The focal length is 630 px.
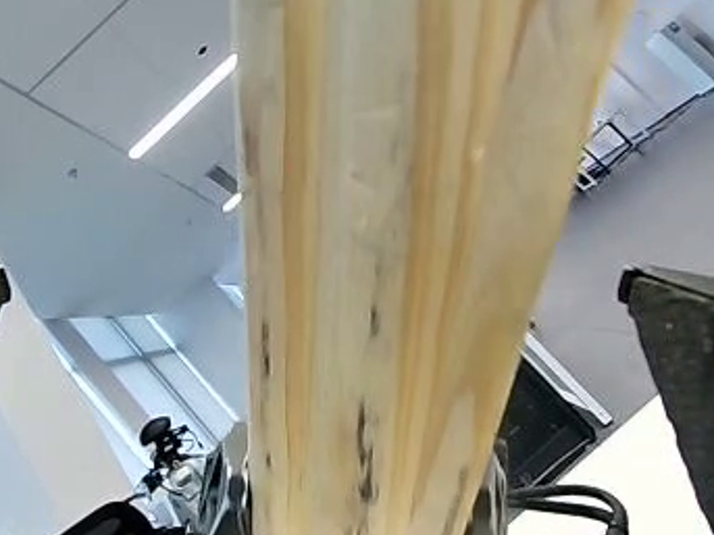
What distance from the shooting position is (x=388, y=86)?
0.267 feet

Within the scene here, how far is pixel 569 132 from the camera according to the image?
8.7 cm

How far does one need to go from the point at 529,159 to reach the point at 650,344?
29 millimetres

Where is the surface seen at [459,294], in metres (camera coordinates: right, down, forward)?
(0.016, 0.004, 0.098)

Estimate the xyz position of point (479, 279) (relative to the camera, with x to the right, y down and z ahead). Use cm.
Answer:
(1.9, 0.2, 9.7)

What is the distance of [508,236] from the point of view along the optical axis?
9.4 centimetres

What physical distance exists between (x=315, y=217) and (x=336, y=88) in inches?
0.74

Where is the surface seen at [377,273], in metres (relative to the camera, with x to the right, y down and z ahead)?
(0.003, 0.001, 0.094)

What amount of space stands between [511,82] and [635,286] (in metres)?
0.031

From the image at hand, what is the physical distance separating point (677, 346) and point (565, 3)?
0.045 meters

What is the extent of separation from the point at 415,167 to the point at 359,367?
35 millimetres

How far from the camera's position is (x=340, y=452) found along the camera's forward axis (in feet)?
0.379

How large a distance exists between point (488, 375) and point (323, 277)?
33 mm

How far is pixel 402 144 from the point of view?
0.282 ft

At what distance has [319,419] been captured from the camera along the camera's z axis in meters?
0.111

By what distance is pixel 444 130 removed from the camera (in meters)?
0.085

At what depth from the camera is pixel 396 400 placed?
107mm

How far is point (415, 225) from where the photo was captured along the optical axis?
0.091m
